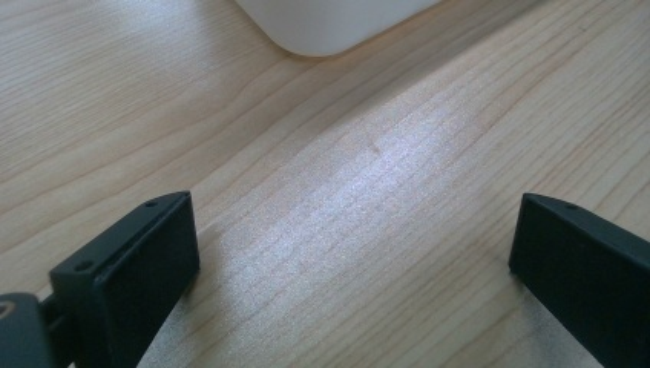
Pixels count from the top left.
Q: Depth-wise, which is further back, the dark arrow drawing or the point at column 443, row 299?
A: Not found
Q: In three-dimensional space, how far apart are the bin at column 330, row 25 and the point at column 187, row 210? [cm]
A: 8.0
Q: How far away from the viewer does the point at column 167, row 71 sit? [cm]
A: 13.5
